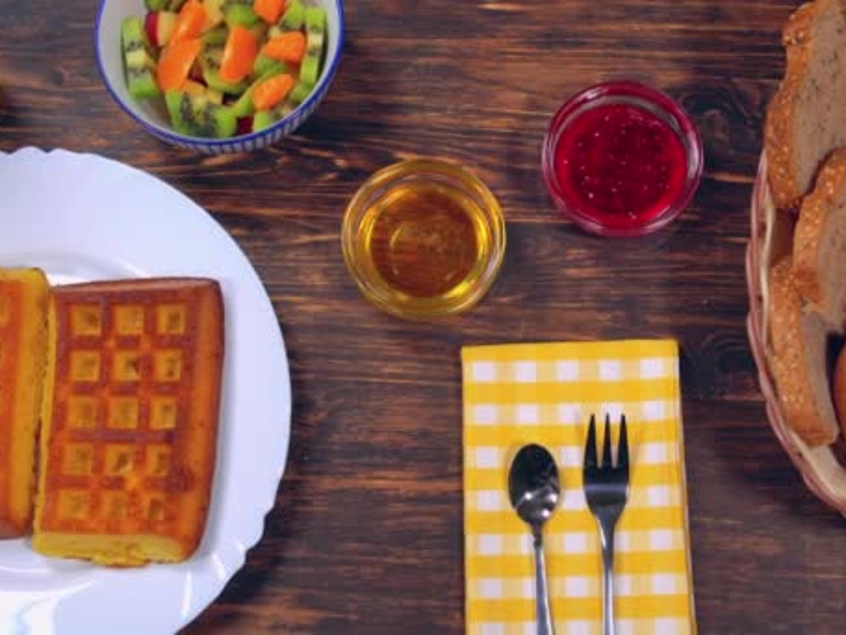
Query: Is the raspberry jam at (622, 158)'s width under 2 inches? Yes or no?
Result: No
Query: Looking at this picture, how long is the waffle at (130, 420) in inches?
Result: 4.8
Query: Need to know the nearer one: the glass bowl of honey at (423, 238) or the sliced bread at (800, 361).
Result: sliced bread
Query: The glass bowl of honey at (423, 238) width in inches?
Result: 2.8
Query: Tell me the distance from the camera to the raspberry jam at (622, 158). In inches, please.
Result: 29.0
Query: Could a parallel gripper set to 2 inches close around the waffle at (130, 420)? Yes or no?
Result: No
